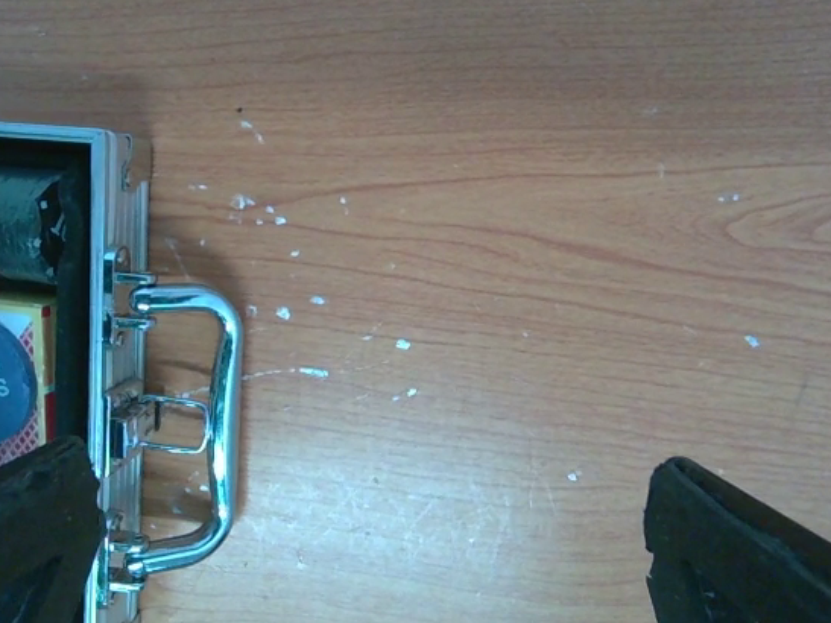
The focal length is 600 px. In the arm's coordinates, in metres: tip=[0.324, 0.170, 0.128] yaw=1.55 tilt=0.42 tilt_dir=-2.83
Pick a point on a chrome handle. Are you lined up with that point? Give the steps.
Chrome handle: at (224, 426)
Spot straight below the gripper: (428, 334)
Gap right in the image ≈ -0.073 m
Gap up in the image ≈ -0.034 m
Image right, in the arm's axes = (cos(yaw), sin(yaw)) = (cos(1.55), sin(1.55)) = (0.021, 1.000)
Image up, in the arm's axes = (-sin(yaw), cos(yaw)) = (-1.000, 0.021)
Move = gap right · image right + gap up · image up = -0.073 · (0.021, 1.000) + (-0.034) · (-1.000, 0.021) = (0.032, -0.074) m
New position = tip + move = (0.324, 0.170) + (0.032, -0.074) = (0.356, 0.096) m
Length of the move = √(0.032² + (-0.074)²) = 0.081 m
Lined up (within 0.02 m)? 0.081 ≥ 0.02, so no
